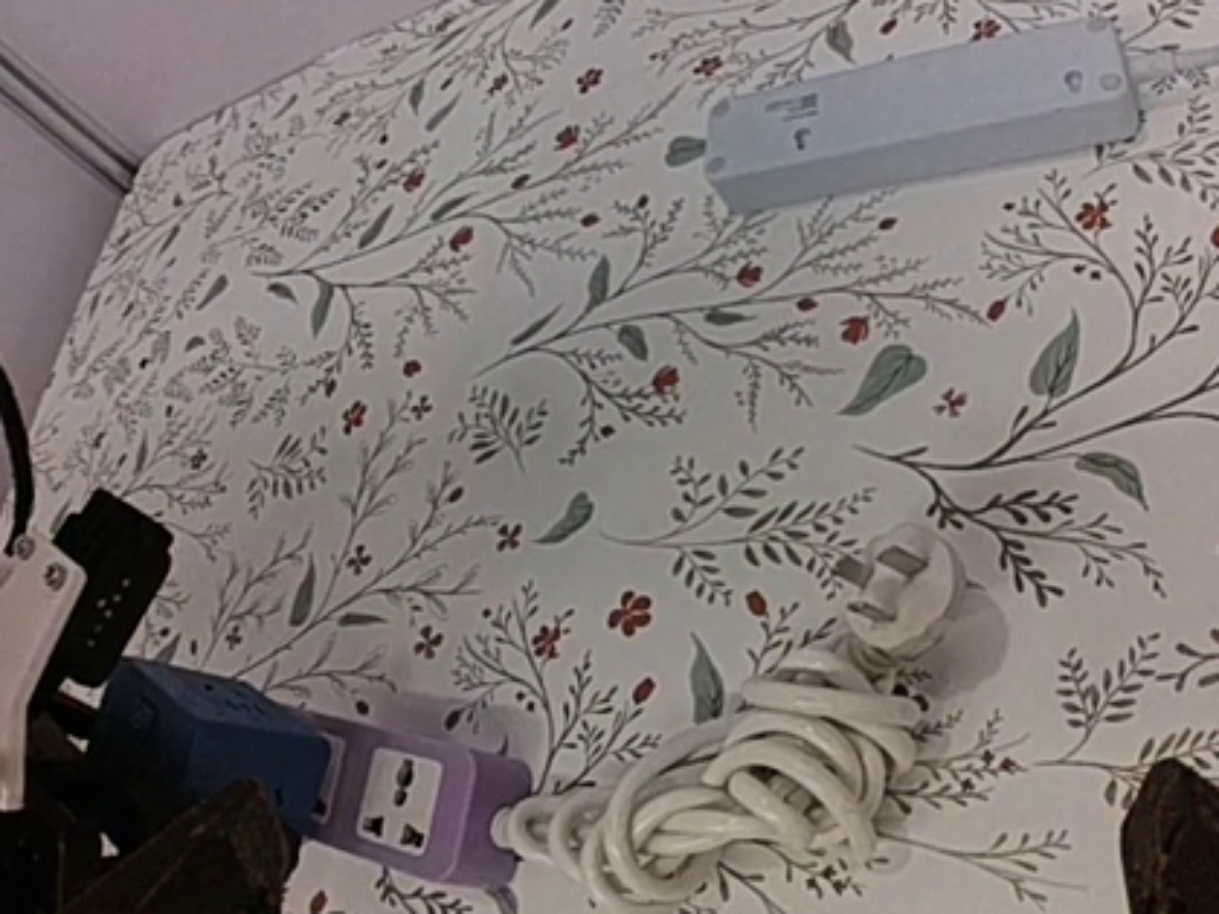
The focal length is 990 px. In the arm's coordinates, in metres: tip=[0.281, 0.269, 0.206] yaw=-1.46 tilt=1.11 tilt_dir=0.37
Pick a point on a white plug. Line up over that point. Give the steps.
White plug: pixel (909, 581)
Where the gripper would land: (1024, 877)
Error right in the picture ≈ -0.013 m
Error up in the picture ≈ 0.080 m
Picture right, in the arm's axes = (cos(yaw), sin(yaw)) = (cos(-1.46), sin(-1.46)) = (0.111, -0.994)
Picture up, in the arm's axes = (-sin(yaw), cos(yaw)) = (0.994, 0.111)
Move = error right * picture right + error up * picture up = -0.013 * (0.111, -0.994) + 0.080 * (0.994, 0.111) = (0.078, 0.022) m
Goal = tip + move = (0.281, 0.269) + (0.078, 0.022) = (0.359, 0.291) m
Length of the move = sqrt(0.078^2 + 0.022^2) = 0.081 m
Lined up to begin with (within 0.02 m)? 0.081 >= 0.02, so no
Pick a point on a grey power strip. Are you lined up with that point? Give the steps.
Grey power strip: pixel (1040, 91)
Where the gripper would land: (1024, 877)
Error right in the picture ≈ 0.059 m
Error up in the picture ≈ 0.253 m
Picture right, in the arm's axes = (cos(yaw), sin(yaw)) = (cos(-1.46), sin(-1.46)) = (0.111, -0.994)
Picture up, in the arm's axes = (-sin(yaw), cos(yaw)) = (0.994, 0.111)
Move = error right * picture right + error up * picture up = 0.059 * (0.111, -0.994) + 0.253 * (0.994, 0.111) = (0.258, -0.031) m
Goal = tip + move = (0.281, 0.269) + (0.258, -0.031) = (0.539, 0.238) m
Length of the move = sqrt(0.258^2 + (-0.031)^2) = 0.260 m
Lined up (within 0.02 m)? 0.260 >= 0.02, so no
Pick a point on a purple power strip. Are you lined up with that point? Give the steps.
Purple power strip: pixel (407, 802)
Where the gripper would land: (1024, 877)
Error right in the picture ≈ -0.190 m
Error up in the picture ≈ 0.033 m
Picture right, in the arm's axes = (cos(yaw), sin(yaw)) = (cos(-1.46), sin(-1.46)) = (0.111, -0.994)
Picture up, in the arm's axes = (-sin(yaw), cos(yaw)) = (0.994, 0.111)
Move = error right * picture right + error up * picture up = -0.190 * (0.111, -0.994) + 0.033 * (0.994, 0.111) = (0.012, 0.193) m
Goal = tip + move = (0.281, 0.269) + (0.012, 0.193) = (0.293, 0.462) m
Length of the move = sqrt(0.012^2 + 0.193^2) = 0.193 m
Lined up (within 0.02 m)? 0.193 >= 0.02, so no
